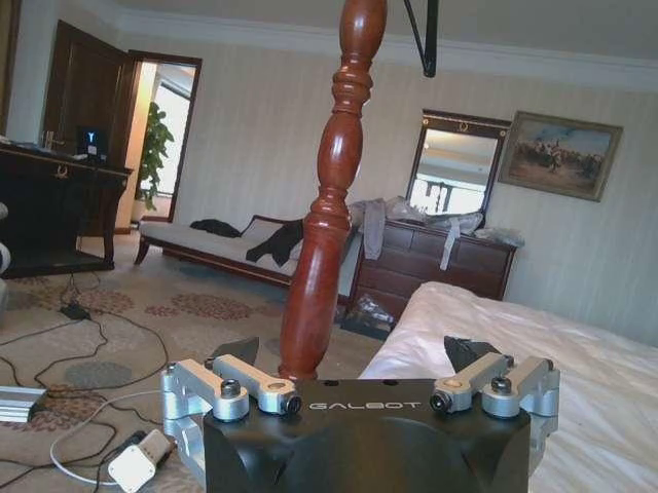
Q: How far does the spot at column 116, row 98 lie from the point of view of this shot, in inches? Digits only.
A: 168.9
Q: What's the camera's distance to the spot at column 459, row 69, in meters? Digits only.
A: 3.515
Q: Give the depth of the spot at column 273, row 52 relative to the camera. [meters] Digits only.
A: 3.963
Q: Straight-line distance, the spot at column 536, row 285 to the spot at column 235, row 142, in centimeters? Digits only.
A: 311.9
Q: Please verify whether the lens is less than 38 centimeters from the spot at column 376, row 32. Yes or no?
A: no
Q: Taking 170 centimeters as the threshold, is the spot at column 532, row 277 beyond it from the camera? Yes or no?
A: yes
